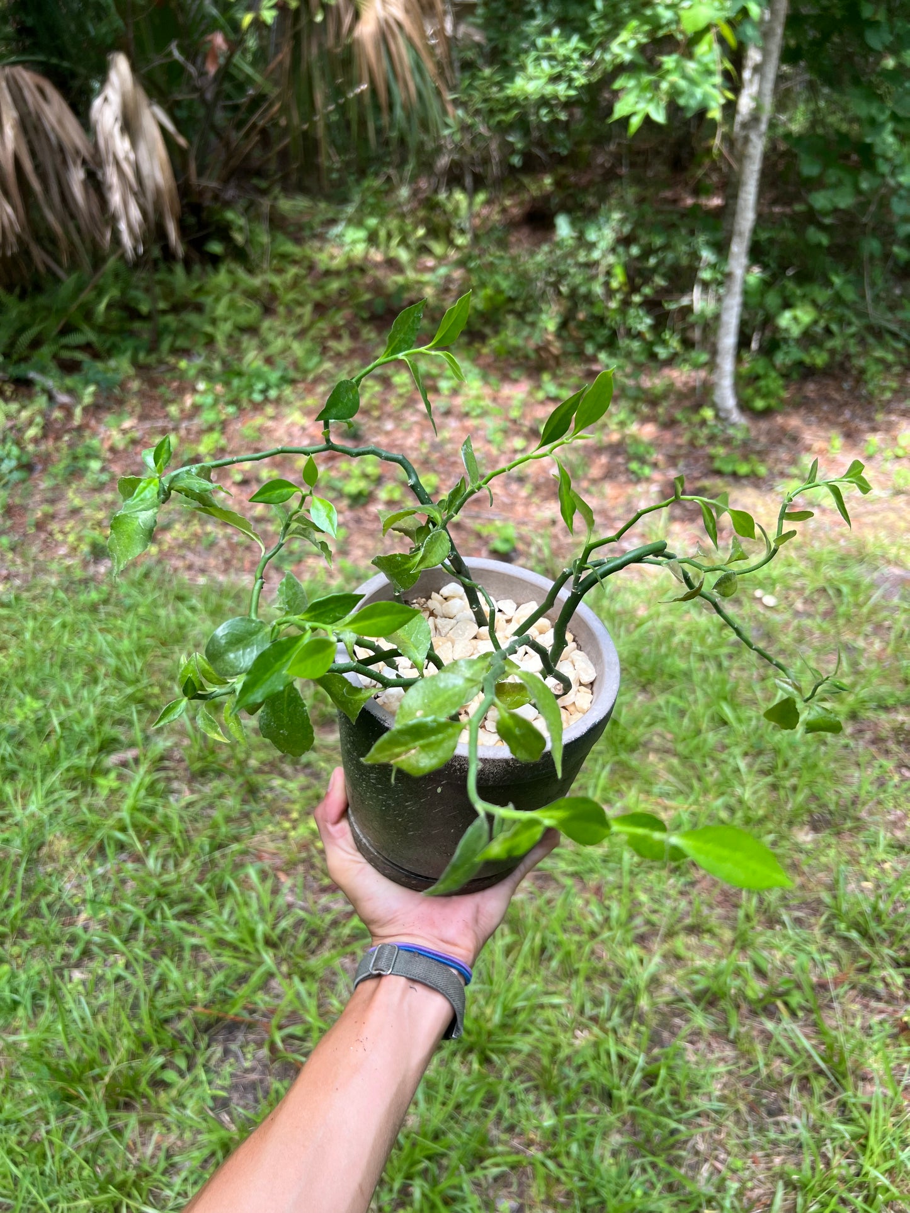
### Range to the dark grey pot?
A) 568mm B) 283mm
A) 568mm

### How wide should I open the fingers to get around the dark grey pot?
A) 134mm B) 65mm C) 191mm D) 93mm
A) 134mm

### How long is the dark grey pot at its longest point?
A) 93mm B) 191mm
B) 191mm

